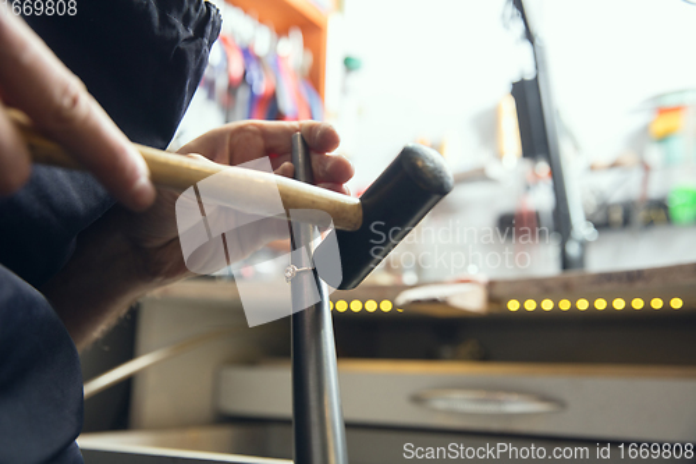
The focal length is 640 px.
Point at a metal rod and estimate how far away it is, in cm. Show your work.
Position in the image: (313, 347)
Opposite edges: (297, 135), (322, 461)
Size in pixels = sqrt((322 - 297)^2 + (461 - 135)^2) = 327 px
Physical size ≈ 18.6 cm
Depth = focal length * physical size / size in pixels = 640 * 18.6 / 327 = 36.4 cm
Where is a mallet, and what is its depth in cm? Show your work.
Position in the image: (345, 212)
Opposite edges: (32, 149), (425, 212)
Size in pixels = sqrt((425 - 32)^2 + (212 - 149)^2) = 398 px
Physical size ≈ 23.5 cm
Depth = focal length * physical size / size in pixels = 640 * 23.5 / 398 = 37.8 cm
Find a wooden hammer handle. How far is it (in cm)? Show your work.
Position in the image: (227, 180)
Opposite edges: (13, 121), (361, 213)
Size in pixels = sqrt((361 - 13)^2 + (213 - 121)^2) = 360 px
Physical size ≈ 18.7 cm
Depth = focal length * physical size / size in pixels = 640 * 18.7 / 360 = 33.2 cm
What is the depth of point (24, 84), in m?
0.264
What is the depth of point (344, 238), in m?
0.406
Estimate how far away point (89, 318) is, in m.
0.545
